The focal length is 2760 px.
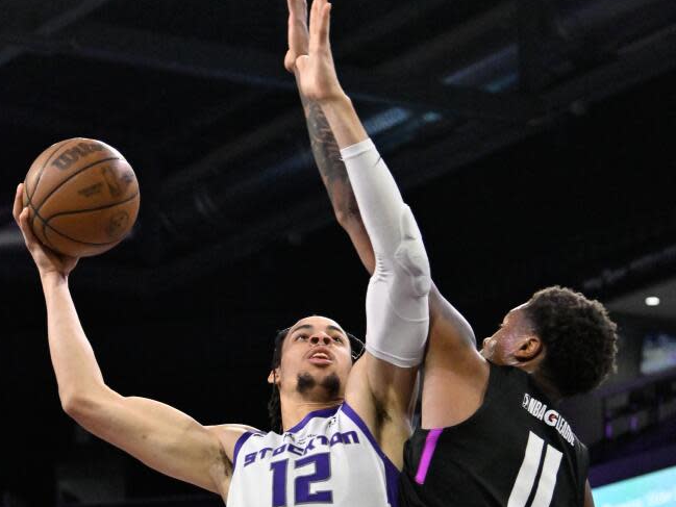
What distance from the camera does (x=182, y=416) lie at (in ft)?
24.6

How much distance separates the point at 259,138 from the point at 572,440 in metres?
13.1

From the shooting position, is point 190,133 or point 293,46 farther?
point 190,133

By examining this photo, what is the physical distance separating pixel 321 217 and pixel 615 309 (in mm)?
10138

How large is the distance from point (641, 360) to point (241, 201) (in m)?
12.4

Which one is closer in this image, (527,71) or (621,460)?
(527,71)

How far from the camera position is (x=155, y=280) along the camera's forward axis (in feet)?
70.2

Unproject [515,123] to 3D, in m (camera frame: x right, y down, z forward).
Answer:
(1.11, -0.81, 17.25)

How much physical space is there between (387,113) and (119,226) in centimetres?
1055

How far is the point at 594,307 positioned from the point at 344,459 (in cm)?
88

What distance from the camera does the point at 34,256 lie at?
7363 mm

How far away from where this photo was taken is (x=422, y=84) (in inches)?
659

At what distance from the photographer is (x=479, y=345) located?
2471 centimetres

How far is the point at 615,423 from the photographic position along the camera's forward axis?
82.0 feet

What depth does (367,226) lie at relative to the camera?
18.8 ft

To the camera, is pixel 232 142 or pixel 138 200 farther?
pixel 232 142

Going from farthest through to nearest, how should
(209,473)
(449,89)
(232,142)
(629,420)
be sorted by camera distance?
(629,420) → (232,142) → (449,89) → (209,473)

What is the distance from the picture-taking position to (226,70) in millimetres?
15935

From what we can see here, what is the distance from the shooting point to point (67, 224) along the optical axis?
7218 millimetres

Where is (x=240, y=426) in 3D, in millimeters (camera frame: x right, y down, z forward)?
(-272, 481, 7679)

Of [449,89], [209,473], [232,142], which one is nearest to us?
[209,473]

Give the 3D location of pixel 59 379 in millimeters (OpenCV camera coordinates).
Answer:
(-717, 325, 7122)

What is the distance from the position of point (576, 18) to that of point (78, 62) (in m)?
4.22
